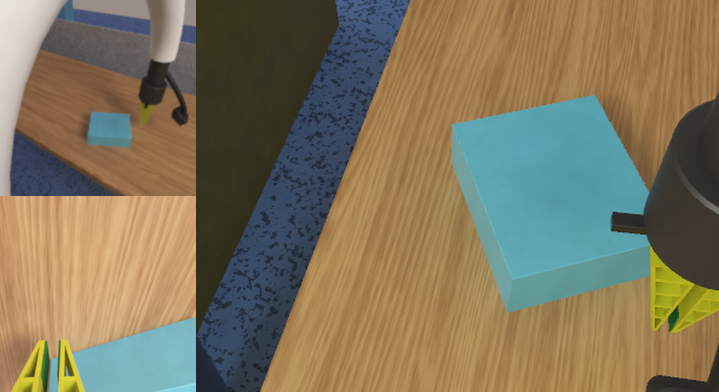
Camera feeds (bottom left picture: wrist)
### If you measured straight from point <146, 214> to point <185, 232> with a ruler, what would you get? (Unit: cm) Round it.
2 centimetres.

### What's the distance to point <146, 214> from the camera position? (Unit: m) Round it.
0.10 metres.

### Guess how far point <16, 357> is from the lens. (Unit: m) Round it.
0.15 metres.

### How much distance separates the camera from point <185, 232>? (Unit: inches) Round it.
4 inches.

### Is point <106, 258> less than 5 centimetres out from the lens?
No.

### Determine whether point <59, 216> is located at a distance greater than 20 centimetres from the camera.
No.

